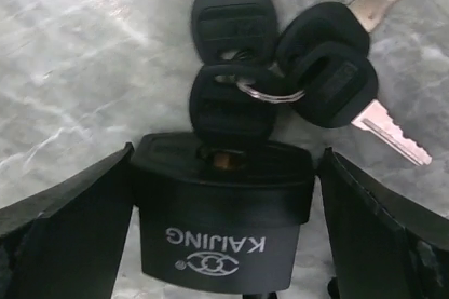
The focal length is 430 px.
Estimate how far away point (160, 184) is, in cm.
12.9
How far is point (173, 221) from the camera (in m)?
0.132
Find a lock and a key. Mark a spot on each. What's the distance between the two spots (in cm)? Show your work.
Lock: pixel (223, 214), depth ≈ 12.7 cm
Key: pixel (348, 23), depth ≈ 12.8 cm
Difference across the image ≈ 6.8 cm
Depth difference = 12.8 - 12.7 = 0.1 cm
Total distance = √(difference across the image² + depth difference²) = √(6.8² + 0.1²) = 6.8 cm
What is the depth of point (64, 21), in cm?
13.6
